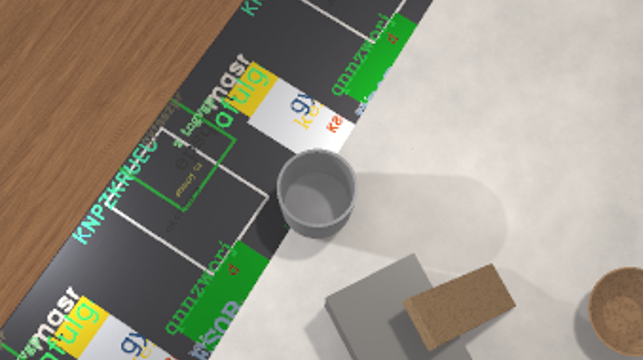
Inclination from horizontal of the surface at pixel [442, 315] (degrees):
42
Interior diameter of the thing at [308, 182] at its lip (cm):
7
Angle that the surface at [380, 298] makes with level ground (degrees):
0
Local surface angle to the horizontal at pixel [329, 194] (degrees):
0
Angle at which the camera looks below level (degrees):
74
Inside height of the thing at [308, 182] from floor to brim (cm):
6
